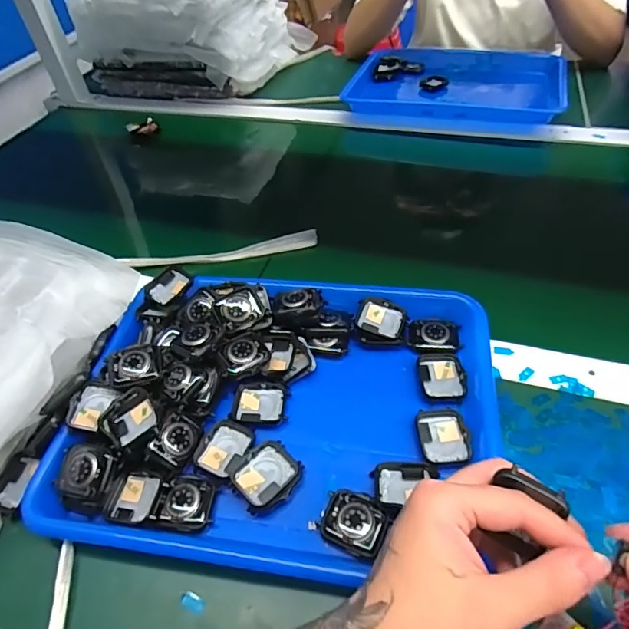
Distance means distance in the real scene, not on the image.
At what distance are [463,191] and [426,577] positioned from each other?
86.7cm

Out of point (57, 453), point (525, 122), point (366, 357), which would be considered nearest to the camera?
point (57, 453)

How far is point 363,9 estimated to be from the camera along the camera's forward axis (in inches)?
31.57

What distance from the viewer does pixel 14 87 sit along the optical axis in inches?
53.29

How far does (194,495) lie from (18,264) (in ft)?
0.874

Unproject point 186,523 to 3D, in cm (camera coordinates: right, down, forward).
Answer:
(-9.0, 14.6, 32.7)

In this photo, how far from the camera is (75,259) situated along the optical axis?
0.422 m

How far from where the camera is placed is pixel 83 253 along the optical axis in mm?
422

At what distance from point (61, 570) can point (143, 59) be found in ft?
2.611

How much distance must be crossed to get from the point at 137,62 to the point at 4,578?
0.791m

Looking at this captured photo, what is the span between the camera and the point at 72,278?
0.407 m

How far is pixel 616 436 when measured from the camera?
0.356 meters

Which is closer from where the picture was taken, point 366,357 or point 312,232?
point 366,357

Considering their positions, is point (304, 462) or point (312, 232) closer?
point (304, 462)

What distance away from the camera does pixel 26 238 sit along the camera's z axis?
431mm

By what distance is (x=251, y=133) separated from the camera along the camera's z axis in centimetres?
86.3

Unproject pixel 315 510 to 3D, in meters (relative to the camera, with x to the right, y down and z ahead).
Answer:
(0.001, 0.141, 0.336)

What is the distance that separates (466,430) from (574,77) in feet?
2.361

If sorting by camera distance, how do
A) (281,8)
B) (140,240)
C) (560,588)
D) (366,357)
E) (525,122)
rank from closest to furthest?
(560,588) → (366,357) → (525,122) → (281,8) → (140,240)

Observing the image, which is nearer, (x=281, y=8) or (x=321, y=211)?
(x=281, y=8)

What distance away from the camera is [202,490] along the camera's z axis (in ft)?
1.113

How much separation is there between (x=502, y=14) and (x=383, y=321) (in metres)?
0.783

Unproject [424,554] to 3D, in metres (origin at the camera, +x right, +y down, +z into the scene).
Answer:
(0.051, 0.111, 0.217)
